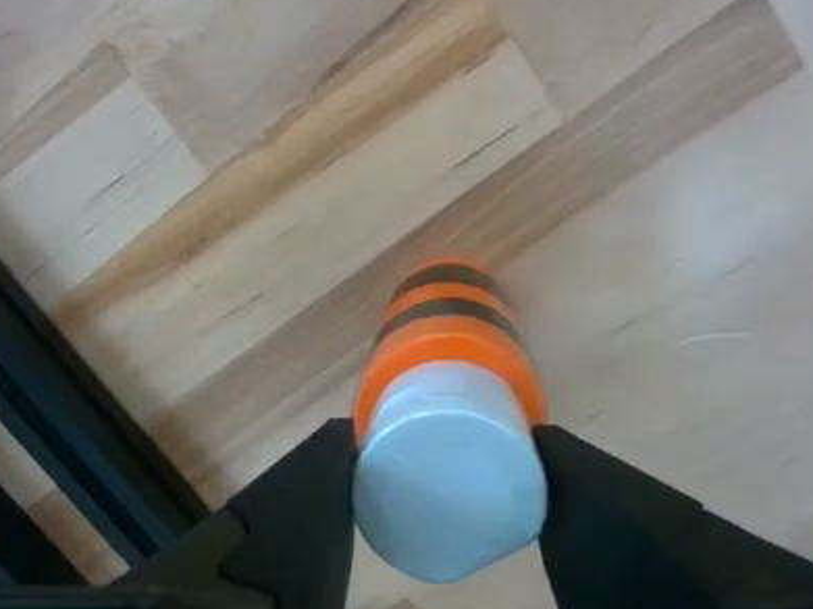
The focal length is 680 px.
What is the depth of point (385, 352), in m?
0.12
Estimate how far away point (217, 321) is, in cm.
19.0
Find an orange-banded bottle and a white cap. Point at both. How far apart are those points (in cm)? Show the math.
Orange-banded bottle: at (448, 406), depth ≈ 9.0 cm
White cap: at (448, 483), depth ≈ 9.1 cm
Offset across the image ≈ 1.1 cm
Depth offset = 9.1 - 9.0 = 0.1 cm
Distance = sqrt(offset across the image^2 + depth offset^2) = sqrt(1.1^2 + 0.1^2) = 1.1 cm
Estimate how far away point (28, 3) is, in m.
0.17
